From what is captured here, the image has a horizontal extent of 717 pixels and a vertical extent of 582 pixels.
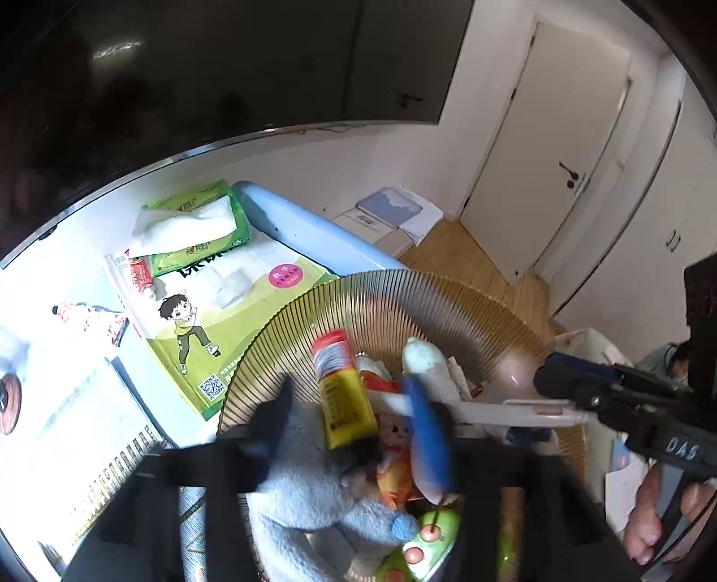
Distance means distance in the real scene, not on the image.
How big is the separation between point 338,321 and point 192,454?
18.1 centimetres

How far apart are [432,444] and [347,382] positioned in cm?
5.3

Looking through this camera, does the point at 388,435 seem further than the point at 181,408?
No

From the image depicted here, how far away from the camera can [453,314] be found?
0.24m

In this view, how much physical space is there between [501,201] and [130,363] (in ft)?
7.25

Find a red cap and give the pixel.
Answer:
(330, 341)

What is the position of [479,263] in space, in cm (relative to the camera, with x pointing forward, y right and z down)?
(179.5, 90.7, -32.1)

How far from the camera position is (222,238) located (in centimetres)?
28.8

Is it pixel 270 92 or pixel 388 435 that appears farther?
pixel 270 92

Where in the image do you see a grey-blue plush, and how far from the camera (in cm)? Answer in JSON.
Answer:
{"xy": [314, 492], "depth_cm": 10.2}

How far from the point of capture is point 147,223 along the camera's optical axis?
0.793 ft

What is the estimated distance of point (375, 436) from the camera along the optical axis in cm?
11.2

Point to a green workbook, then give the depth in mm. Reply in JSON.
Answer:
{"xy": [211, 322], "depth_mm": 256}

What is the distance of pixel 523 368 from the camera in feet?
0.69

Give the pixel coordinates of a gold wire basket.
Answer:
[403,296]

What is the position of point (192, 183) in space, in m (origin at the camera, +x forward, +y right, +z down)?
(0.329, -0.236, -0.186)

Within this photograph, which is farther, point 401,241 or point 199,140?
point 401,241

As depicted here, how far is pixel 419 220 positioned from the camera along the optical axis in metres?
0.85

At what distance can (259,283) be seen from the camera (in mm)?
299

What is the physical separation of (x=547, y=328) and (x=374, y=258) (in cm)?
180.3

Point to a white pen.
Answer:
[516,409]

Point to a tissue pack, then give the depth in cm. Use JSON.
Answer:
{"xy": [193, 228], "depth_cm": 25.7}

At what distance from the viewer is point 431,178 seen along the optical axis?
120.8cm
